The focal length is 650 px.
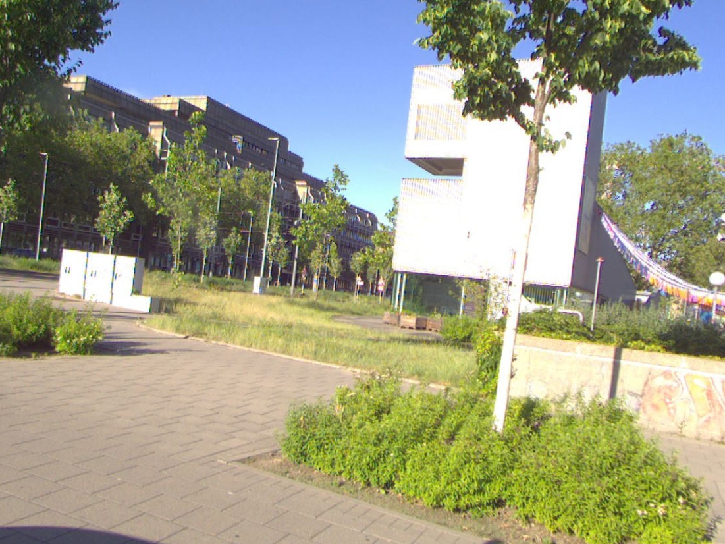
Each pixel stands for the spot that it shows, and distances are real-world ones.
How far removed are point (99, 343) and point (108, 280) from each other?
1118 cm

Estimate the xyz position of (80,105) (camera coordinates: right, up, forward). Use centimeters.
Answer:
(-406, 230, 923)

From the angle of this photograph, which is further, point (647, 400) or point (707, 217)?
point (707, 217)

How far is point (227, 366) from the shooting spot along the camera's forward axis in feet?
29.4

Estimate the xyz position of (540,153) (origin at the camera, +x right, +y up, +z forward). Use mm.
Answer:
(1422, 915, 5319)

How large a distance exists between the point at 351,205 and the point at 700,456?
32.1 m

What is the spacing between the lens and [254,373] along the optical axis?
8.71m

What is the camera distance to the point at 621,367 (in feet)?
27.6

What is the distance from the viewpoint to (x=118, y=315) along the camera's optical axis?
50.9 feet

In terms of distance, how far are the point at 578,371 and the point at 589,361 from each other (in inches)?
7.1

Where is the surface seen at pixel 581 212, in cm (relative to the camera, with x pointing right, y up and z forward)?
(1067, 278, 3249)

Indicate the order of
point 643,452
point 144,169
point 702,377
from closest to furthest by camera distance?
point 643,452
point 702,377
point 144,169

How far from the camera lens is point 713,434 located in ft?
25.9

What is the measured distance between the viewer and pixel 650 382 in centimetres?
824

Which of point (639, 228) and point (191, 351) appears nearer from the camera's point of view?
point (191, 351)

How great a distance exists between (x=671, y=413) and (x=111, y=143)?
79.5 metres

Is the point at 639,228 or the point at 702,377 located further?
the point at 639,228

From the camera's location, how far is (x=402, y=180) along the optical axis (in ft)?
119

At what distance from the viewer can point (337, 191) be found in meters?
38.4

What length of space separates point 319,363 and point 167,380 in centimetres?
336

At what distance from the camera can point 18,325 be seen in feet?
27.0

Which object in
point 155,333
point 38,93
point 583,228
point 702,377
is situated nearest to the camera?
point 702,377

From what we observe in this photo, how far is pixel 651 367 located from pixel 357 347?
5.50 metres
